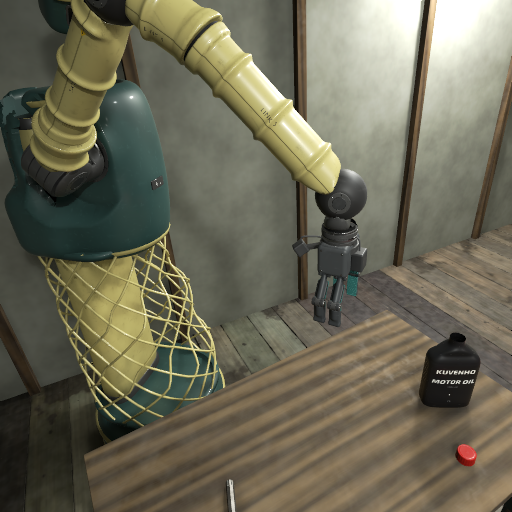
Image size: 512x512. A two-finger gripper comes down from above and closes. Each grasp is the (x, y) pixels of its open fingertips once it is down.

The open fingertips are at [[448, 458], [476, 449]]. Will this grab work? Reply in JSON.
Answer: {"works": true}

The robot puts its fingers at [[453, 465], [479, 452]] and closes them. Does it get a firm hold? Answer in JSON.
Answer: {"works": true}

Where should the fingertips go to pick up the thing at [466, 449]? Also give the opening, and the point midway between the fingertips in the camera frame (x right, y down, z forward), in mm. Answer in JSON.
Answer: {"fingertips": [[450, 449], [481, 465]], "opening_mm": 62, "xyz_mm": [468, 449, 858]}

